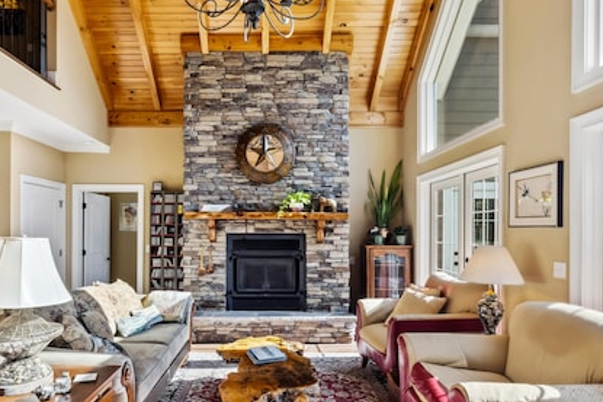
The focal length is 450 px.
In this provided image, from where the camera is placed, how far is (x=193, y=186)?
19.6 ft

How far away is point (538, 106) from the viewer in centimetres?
360

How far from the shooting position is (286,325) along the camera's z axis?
5409 millimetres

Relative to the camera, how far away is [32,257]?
1.96 meters

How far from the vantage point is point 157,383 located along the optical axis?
10.2ft

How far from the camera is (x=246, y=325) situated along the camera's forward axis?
17.6ft

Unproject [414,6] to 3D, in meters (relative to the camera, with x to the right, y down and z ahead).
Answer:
(1.37, -2.36, 5.85)

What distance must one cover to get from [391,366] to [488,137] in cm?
230

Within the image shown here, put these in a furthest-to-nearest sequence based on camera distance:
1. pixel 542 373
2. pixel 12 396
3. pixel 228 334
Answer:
pixel 228 334
pixel 542 373
pixel 12 396

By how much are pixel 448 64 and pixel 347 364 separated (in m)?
3.81

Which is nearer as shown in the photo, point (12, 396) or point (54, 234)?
point (12, 396)

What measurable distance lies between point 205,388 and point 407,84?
4.99 metres

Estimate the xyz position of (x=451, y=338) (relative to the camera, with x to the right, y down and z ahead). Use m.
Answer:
(0.99, 0.92, 3.03)

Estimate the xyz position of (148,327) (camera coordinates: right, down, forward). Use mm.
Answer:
(-1376, 1141, 3923)

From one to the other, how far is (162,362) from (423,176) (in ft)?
13.5

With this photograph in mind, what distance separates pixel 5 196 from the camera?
5145 millimetres

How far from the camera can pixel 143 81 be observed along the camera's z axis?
6.56 m

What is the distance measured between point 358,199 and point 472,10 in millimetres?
2847

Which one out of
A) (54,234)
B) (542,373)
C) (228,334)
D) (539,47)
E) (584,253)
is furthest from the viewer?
(54,234)

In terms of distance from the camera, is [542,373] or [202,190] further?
[202,190]

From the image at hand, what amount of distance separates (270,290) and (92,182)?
10.9ft

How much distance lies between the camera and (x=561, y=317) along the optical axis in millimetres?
2647

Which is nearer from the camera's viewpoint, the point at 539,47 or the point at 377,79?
the point at 539,47
